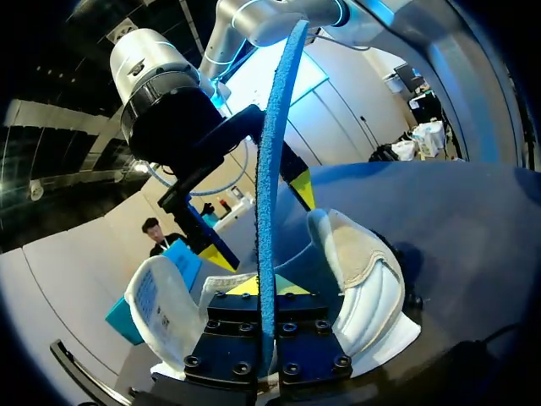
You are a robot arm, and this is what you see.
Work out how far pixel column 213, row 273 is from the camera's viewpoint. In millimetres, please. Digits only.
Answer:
492
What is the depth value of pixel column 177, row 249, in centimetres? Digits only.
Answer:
59.6
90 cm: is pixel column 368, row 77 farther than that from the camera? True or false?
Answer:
true
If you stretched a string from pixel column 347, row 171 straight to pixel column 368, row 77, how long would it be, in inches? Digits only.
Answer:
95.6
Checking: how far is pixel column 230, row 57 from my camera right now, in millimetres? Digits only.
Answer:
380
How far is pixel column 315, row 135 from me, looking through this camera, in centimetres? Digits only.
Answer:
200.1
